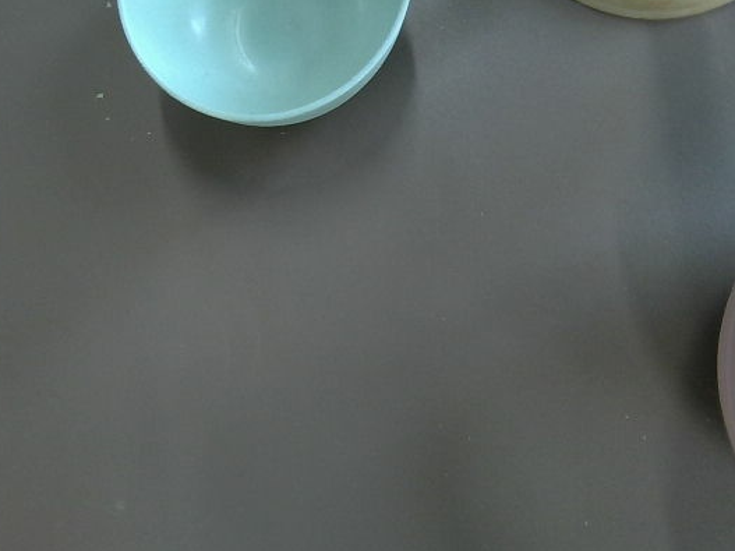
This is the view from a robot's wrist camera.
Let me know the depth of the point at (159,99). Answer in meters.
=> 0.347 meters or so.
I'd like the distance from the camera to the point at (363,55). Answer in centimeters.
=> It's about 30.6 centimeters away.
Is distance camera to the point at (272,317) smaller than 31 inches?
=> Yep.
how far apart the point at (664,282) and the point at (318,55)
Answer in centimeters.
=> Around 20.4 centimeters.
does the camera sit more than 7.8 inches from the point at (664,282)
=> Yep.
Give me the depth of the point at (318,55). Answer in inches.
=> Roughly 12.9 inches from the viewpoint.
